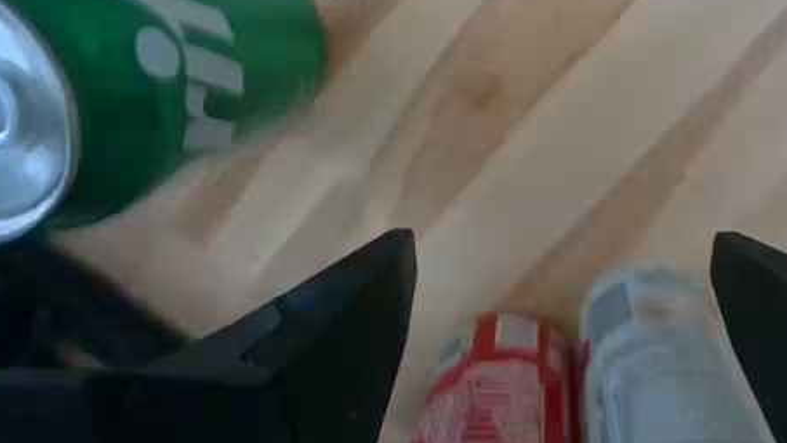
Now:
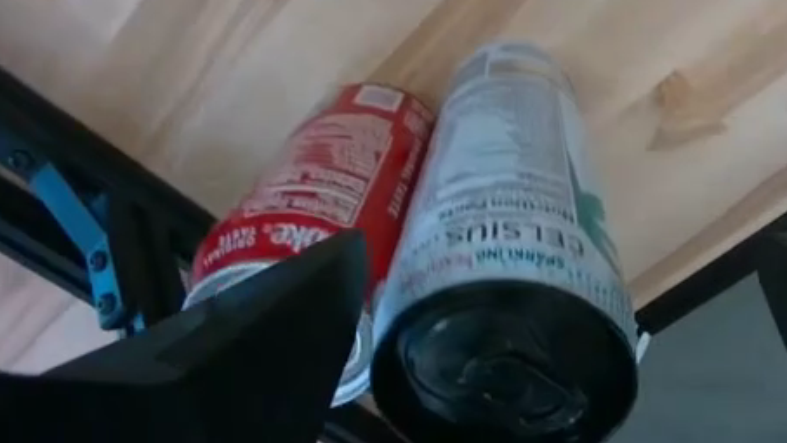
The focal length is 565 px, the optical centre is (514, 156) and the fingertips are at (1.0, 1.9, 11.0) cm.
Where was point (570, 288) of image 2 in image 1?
out of view
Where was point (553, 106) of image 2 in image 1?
[718, 363]
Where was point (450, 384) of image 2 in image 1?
out of view
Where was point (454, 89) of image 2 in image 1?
[602, 332]
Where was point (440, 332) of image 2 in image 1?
out of view
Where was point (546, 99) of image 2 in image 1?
[709, 356]
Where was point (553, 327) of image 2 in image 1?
out of view
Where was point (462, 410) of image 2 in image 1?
out of view
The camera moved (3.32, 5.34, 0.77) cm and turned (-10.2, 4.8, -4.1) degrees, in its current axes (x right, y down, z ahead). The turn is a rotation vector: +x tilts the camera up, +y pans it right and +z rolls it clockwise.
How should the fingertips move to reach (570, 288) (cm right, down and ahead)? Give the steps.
In image 1: out of view, so can't triangulate
Depth ≈ 11.1 cm
Right of the camera = (x - centre x) · depth / focal length = (570 - 514) · 11.1 / 565 = 1.1 cm
Down from the camera = (y - centre y) · depth / focal length = (288 - 156) · 11.1 / 565 = 2.6 cm
Offset = (right, down, depth) - fingertips = (1.1, 2.6, 11.1) - (1.0, 1.9, 11.0) = (0.1, 0.7, 0.1) cm
Between the fingers? yes
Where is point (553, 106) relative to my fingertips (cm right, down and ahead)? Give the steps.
In image 1: (718, 363)
Lens distortion: small
Corrected for the turn = (718, 363) rotated by (10.2, -4.8, 4.1) degrees = (647, 262)
Parallax in y = 262 - 106 = 156 px
Pixels from centre = 262 - 156 = 106 px
Depth = (focal length · move down - pixels from centre · move ahead) / parallax = (565 · 5.34 - 106 · 0.77) / 156 = (3017.1 - 81.62) / 156 = 2935.48 / 156 = 18.8 cm
Right of the camera = (x - centre x) · depth / focal length = (553 - 514) · 18.8 / 565 = 1.3 cm
Down from the camera = (y - centre y) · depth / focal length = (106 - 156) · 18.8 / 565 = -1.7 cm
Offset = (right, down, depth) - fingertips = (1.3, -1.7, 18.8) - (1.0, 1.9, 11.0) = (0.3, -3.6, 7.8) cm
Between the fingers? no
